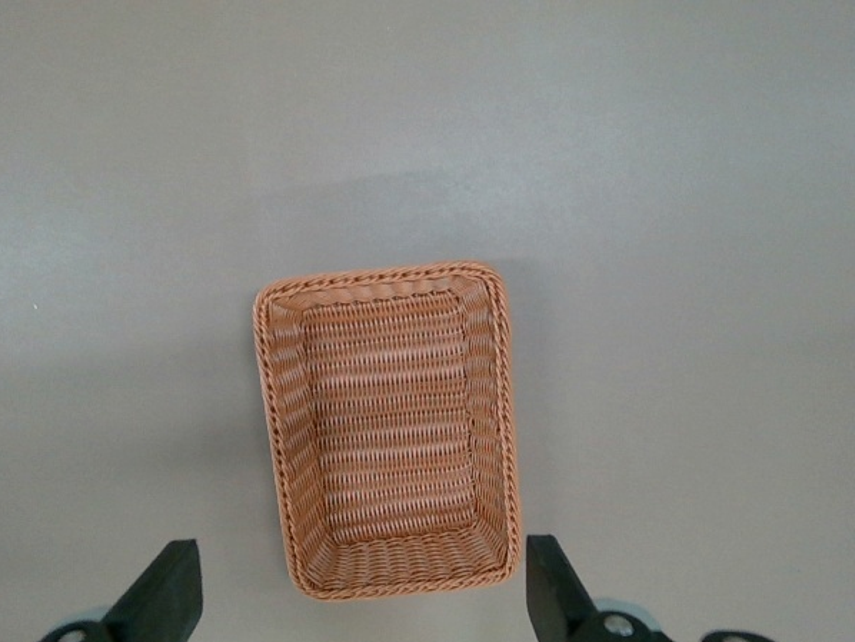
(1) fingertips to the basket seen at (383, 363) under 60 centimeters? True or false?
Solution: true
